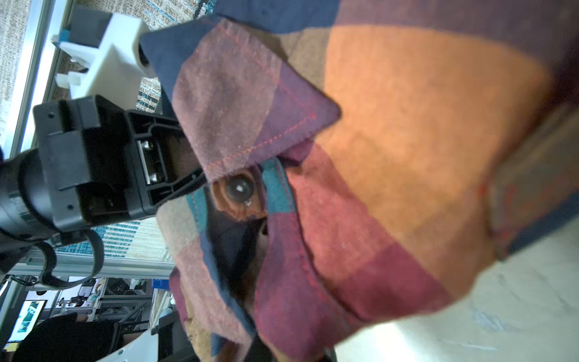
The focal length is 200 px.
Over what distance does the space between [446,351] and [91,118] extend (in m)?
0.30

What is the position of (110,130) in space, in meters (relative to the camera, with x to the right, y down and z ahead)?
(-0.100, -0.026, 0.115)

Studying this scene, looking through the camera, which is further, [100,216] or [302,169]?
[100,216]

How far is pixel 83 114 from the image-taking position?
0.11 meters

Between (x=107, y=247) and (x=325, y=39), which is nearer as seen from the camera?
(x=325, y=39)

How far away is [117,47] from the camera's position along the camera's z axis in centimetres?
13.9

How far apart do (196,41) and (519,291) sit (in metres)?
0.26

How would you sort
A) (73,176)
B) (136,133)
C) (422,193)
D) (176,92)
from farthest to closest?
(136,133)
(73,176)
(176,92)
(422,193)

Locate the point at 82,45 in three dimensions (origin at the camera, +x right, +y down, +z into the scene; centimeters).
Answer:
(-13.5, -8.2, 13.4)

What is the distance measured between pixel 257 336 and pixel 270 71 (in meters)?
0.08

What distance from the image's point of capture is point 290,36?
0.232ft

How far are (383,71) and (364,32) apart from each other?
0.01m

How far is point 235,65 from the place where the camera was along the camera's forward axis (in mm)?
74

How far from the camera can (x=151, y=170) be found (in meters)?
0.13

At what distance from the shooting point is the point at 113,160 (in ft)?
0.39

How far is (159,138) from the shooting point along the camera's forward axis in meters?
0.14

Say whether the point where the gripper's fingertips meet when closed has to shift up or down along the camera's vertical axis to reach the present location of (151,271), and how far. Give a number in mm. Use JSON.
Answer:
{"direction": "down", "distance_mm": 198}

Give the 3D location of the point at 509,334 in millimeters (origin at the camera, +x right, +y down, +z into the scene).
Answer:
(170, 111, 155)

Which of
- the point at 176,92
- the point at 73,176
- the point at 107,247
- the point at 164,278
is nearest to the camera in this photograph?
the point at 176,92

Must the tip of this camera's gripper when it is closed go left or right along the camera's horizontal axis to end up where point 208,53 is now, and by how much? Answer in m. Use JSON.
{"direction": "left", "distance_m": 0.029}

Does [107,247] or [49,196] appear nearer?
[49,196]

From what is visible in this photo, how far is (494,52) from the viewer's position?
0.153ft

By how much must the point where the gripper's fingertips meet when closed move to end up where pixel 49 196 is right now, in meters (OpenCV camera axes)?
(-0.111, -0.043, 0.002)

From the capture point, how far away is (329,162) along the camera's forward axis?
0.06 m

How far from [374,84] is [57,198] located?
0.14 metres

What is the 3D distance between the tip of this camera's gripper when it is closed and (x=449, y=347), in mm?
185

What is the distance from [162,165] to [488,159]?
155mm
